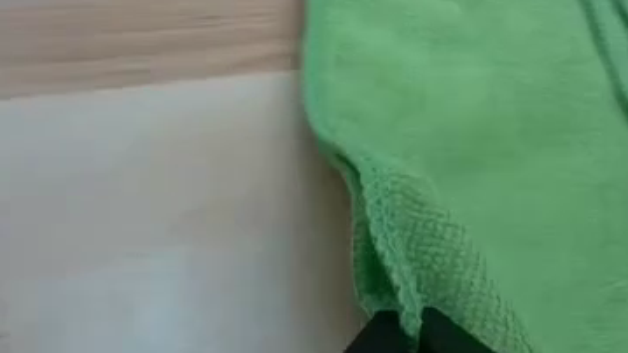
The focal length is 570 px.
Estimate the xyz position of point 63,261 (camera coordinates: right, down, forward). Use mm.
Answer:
(-49, 17, 113)

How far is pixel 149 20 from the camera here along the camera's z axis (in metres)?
0.152

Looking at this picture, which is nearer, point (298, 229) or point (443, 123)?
point (298, 229)

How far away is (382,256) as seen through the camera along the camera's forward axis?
0.404 ft

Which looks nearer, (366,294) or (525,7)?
(366,294)

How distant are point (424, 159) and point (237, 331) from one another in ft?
0.225

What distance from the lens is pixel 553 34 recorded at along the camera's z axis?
0.633 ft

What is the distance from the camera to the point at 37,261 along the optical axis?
112 millimetres

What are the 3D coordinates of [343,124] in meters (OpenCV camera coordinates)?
(0.008, -0.013, 0.149)

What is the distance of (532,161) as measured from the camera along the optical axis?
0.162 meters

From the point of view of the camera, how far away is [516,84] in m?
0.176

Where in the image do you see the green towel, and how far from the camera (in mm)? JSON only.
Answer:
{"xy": [574, 214], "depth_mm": 156}

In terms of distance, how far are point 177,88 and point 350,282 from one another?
6.3 centimetres

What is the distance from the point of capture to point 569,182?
0.531 ft

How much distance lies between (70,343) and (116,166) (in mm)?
40

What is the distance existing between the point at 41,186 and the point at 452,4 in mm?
133

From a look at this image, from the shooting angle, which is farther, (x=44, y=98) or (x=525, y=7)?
(x=525, y=7)

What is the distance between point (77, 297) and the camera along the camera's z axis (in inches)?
4.32
